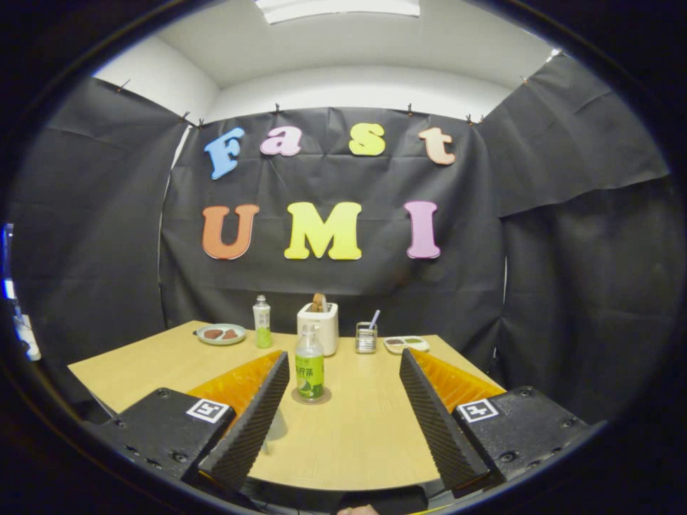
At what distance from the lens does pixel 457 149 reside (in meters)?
1.04

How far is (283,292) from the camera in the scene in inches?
39.57

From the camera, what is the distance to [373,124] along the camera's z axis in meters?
1.09

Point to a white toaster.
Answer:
(320,327)

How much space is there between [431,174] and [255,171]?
0.91 m

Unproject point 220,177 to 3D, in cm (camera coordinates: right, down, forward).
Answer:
(-68.4, -51.7, 107.8)

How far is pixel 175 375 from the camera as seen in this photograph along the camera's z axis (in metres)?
0.42

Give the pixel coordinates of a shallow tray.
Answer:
[406, 345]

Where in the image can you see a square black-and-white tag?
[210, 410]

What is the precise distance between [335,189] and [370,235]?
1.008 feet

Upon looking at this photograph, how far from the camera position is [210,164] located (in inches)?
42.92

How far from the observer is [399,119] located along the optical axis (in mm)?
1091

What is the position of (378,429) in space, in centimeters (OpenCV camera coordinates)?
(6.6, 37.7, 31.4)

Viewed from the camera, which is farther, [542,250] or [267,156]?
[267,156]

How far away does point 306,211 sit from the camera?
1055mm

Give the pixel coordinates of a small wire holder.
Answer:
(366, 337)

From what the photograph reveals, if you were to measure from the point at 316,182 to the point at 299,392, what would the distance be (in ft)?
3.26

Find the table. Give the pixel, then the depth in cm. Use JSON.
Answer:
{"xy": [169, 360], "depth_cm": 49.6}

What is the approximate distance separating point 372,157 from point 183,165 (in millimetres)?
1148

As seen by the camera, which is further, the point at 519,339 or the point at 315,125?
the point at 315,125

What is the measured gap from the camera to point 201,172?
1.08 meters

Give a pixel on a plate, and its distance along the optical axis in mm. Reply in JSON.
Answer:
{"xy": [221, 334], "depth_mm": 772}
